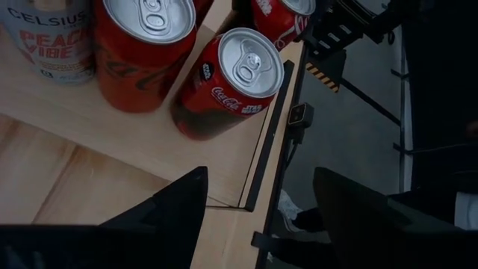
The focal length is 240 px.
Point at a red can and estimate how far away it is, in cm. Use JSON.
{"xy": [233, 82], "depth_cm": 16.2}
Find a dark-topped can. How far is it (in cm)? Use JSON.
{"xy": [281, 15], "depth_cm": 18.9}
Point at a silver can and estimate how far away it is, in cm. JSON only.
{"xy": [47, 23], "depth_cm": 13.8}
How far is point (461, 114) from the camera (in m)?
2.055
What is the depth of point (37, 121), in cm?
20.3
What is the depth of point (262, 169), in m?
0.273
